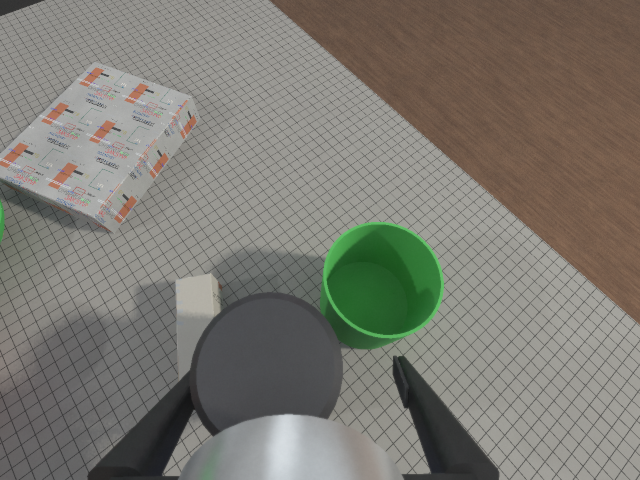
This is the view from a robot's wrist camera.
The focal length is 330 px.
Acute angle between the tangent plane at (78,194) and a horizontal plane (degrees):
0°
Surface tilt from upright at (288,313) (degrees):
90°
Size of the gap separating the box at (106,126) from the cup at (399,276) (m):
0.188 metres
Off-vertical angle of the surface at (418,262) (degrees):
0°
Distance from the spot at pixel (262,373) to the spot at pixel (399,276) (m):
0.163 metres
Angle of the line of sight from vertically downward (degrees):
24°
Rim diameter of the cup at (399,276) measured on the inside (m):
0.071 metres
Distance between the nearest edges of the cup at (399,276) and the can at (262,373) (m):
0.013 metres
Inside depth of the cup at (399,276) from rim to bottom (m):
0.071 metres
